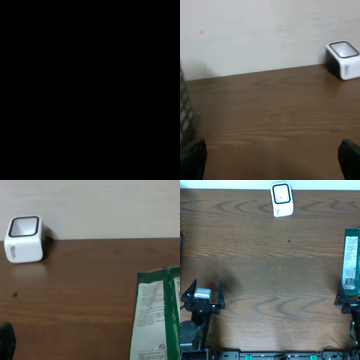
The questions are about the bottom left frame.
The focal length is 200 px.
From the camera's viewpoint, is the spot at pixel column 67, row 356 closer in than the plain pale off-white wall seen at column 160, row 195? Yes or no? Answer: yes
From the camera's viewpoint, is the spot at pixel column 154, row 294 closer in than the spot at pixel column 165, row 189? Yes or no? Answer: yes
From the camera's viewpoint, is the spot at pixel column 156, row 345 closer in than the spot at pixel column 89, row 182? Yes or no? Answer: yes
From the camera's viewpoint, is the spot at pixel column 134, row 295 closer in than the spot at pixel column 170, row 257? Yes or no? Answer: yes
